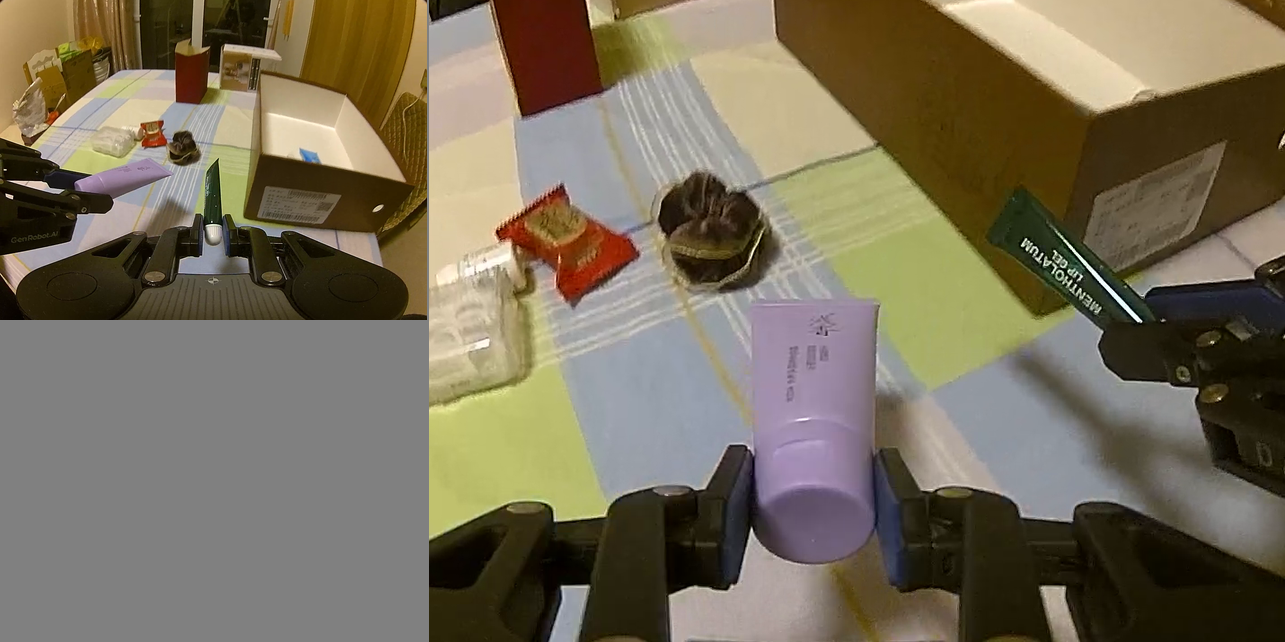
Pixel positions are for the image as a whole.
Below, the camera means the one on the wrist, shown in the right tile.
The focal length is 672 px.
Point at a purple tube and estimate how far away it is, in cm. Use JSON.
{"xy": [815, 393], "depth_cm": 15.5}
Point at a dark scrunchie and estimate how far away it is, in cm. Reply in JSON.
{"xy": [709, 232], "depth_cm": 32.2}
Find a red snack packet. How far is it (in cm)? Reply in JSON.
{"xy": [566, 250], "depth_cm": 33.1}
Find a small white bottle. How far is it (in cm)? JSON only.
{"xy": [485, 267], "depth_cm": 32.3}
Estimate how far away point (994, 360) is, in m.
0.304
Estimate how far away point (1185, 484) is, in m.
0.252
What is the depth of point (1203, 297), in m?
0.175
